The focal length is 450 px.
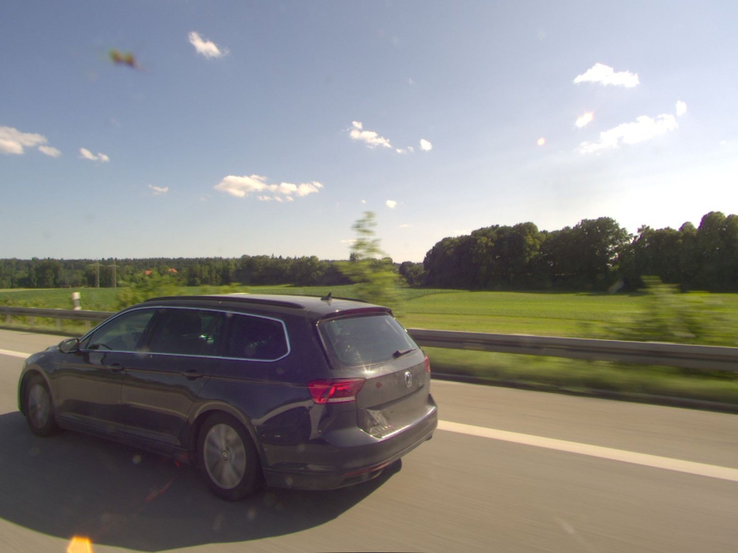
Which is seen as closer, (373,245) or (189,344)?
(189,344)

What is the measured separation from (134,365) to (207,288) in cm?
1507

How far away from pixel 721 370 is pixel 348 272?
936 centimetres

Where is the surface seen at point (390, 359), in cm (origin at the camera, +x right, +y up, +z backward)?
(13, -49, -278)

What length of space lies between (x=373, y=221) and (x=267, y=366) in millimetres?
11030

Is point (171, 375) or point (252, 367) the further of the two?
point (171, 375)

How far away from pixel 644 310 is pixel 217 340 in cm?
908

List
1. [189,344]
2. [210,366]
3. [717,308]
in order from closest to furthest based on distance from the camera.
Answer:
[210,366] < [189,344] < [717,308]

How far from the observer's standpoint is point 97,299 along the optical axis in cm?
2215

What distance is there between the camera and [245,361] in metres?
3.39

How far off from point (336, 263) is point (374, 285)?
5.34 ft

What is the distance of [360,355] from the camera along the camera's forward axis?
2814 millimetres

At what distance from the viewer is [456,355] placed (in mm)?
2490

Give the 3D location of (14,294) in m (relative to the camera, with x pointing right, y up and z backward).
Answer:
(-22.07, -1.10, -28.11)

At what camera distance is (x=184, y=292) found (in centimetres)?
1773

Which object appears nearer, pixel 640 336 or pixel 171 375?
pixel 171 375

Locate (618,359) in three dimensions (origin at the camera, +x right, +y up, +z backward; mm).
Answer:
(3611, -1154, -6551)

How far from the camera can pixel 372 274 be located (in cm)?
1410

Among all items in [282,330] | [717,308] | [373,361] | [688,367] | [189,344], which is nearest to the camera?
[373,361]

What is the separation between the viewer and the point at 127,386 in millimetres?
3703

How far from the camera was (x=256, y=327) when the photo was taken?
10.6 ft

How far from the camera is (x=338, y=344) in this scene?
287 centimetres

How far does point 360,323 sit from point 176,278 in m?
18.9
